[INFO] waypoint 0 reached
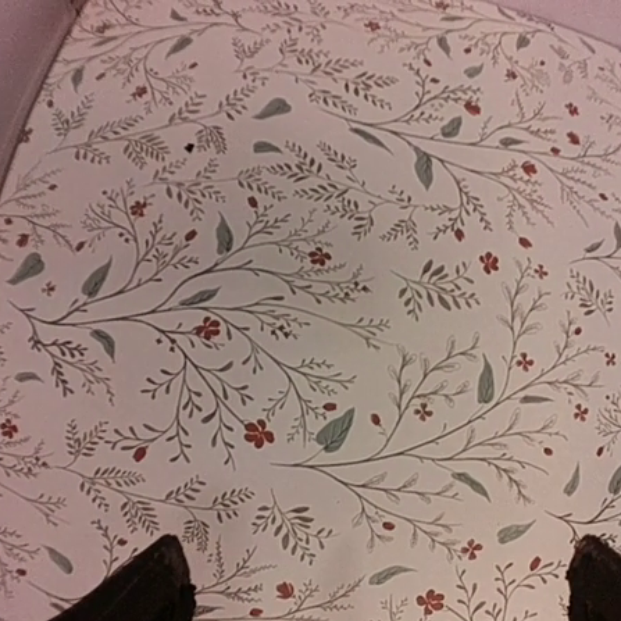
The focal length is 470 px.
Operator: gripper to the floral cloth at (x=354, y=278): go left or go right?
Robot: Left.
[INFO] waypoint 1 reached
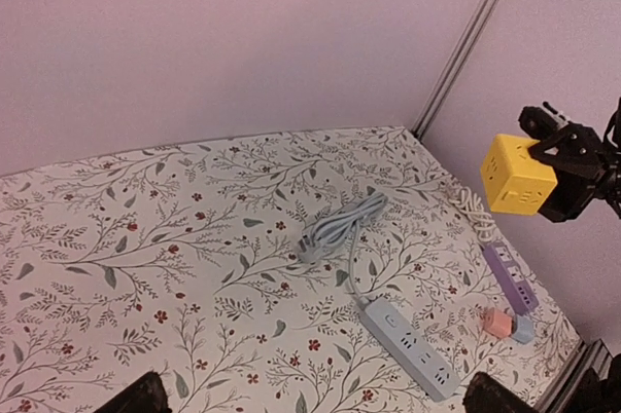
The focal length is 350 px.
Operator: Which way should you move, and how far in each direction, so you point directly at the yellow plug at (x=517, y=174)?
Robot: Right 18.9 centimetres, up 0.3 centimetres.
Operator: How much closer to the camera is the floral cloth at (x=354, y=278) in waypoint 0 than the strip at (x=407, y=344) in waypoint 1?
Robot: 11.6 centimetres.
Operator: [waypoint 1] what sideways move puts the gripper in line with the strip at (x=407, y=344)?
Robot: Right 12.5 centimetres.
